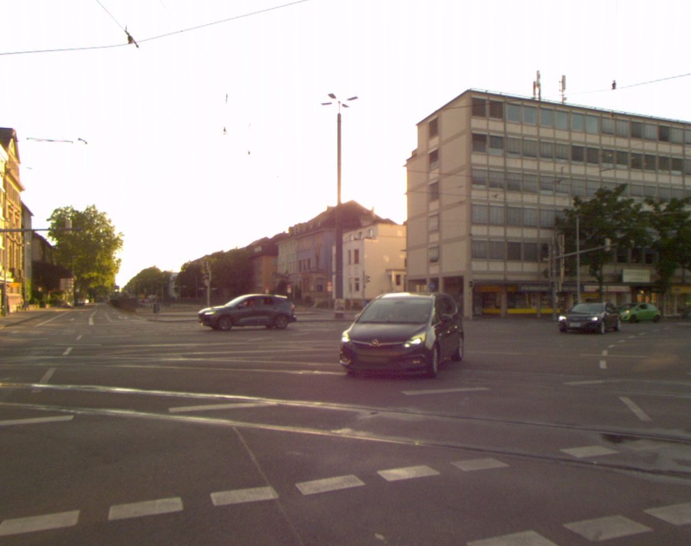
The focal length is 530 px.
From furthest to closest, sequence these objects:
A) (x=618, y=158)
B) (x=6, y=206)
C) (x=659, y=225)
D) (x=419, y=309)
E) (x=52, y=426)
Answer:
(x=6, y=206) → (x=618, y=158) → (x=659, y=225) → (x=419, y=309) → (x=52, y=426)

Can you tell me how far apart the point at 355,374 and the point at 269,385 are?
1595 millimetres

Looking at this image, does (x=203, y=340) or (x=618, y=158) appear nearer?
(x=203, y=340)

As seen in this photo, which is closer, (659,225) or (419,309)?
(419,309)

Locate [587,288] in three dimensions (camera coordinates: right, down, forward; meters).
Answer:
(21.77, 1.54, 47.75)

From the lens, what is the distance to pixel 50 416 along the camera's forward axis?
7042mm

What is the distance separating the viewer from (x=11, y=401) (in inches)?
318

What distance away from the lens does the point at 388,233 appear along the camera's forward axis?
230ft

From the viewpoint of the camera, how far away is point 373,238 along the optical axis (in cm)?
7509

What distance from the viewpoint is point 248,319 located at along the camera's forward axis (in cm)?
2421

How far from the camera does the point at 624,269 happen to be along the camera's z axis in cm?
4918

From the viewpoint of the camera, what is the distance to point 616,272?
5094cm

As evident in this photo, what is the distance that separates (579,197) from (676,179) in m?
14.9

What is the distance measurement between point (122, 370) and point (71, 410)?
439 centimetres

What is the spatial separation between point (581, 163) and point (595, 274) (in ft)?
37.5

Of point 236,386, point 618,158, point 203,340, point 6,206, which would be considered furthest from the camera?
point 6,206

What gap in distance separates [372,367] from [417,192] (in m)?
46.6

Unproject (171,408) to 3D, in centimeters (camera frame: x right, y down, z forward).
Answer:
(-255, 199, 760)

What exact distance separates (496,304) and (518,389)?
41126mm

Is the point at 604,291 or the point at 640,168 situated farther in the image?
the point at 640,168

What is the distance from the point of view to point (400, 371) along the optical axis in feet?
32.7

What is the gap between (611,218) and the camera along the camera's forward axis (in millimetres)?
46081

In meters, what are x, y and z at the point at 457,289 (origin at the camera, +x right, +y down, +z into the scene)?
(10.76, 1.70, 50.74)
